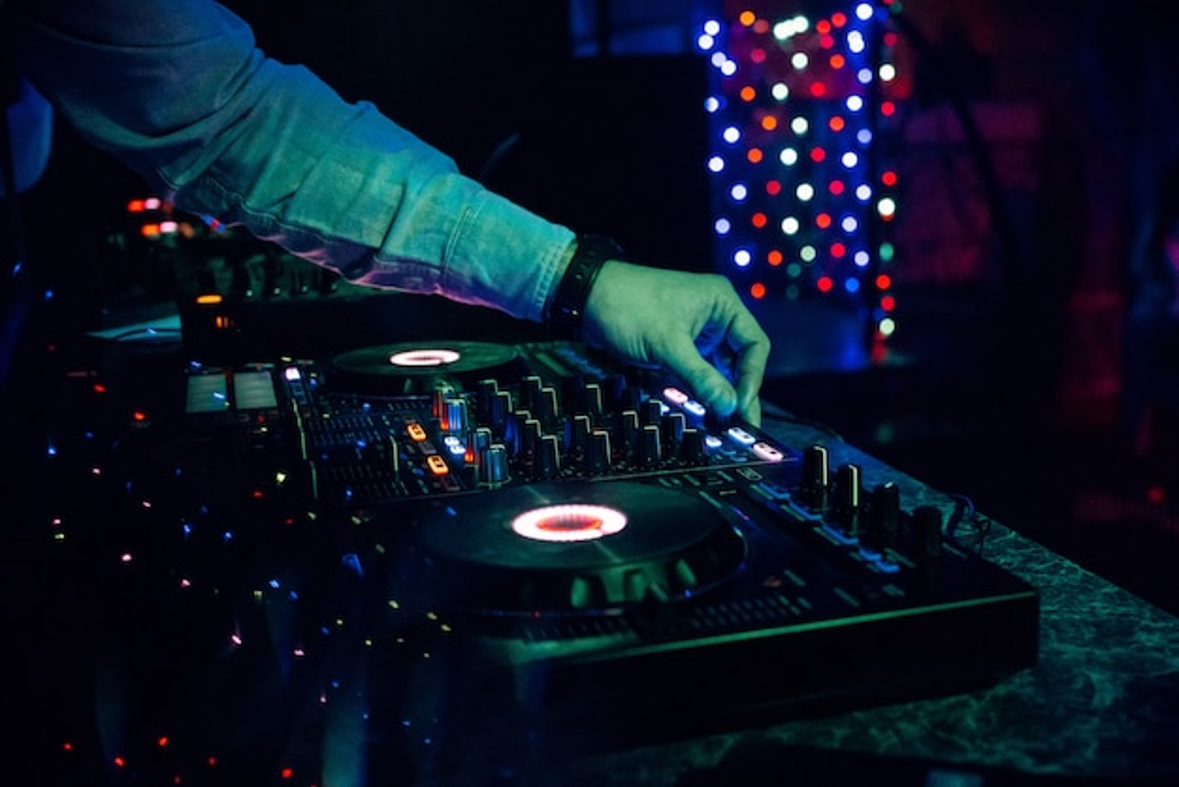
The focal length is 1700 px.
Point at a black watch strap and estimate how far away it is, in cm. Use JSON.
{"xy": [579, 285], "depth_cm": 116.3}
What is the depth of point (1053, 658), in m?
0.868
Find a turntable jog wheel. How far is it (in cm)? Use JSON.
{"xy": [569, 550], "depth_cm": 82.3}
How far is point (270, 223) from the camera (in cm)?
117.4
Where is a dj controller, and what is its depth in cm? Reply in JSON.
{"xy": [609, 537], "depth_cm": 84.1}
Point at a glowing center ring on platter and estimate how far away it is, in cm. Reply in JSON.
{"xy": [569, 522], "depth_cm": 90.5}
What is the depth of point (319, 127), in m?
1.154
